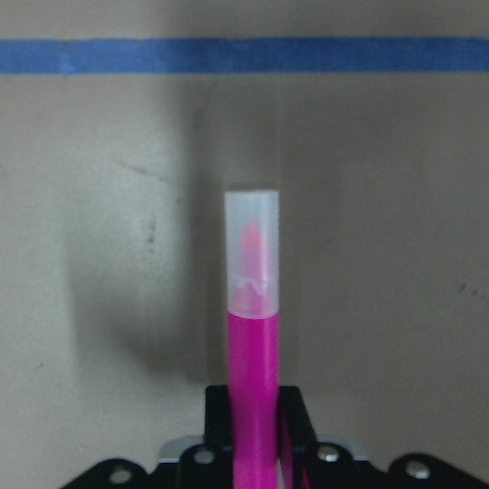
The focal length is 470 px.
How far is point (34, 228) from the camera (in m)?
0.152
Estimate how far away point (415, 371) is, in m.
0.163
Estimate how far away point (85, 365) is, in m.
0.161
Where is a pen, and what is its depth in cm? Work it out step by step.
Pixel: (250, 209)
Endpoints: (228, 339), (277, 339)
Span in pixels = 277 - 228 = 49 px
True span ~ 1.4 cm
Distance from the camera = focal length * true span / span in pixels = 470 * 1.4 / 49 = 13.4 cm
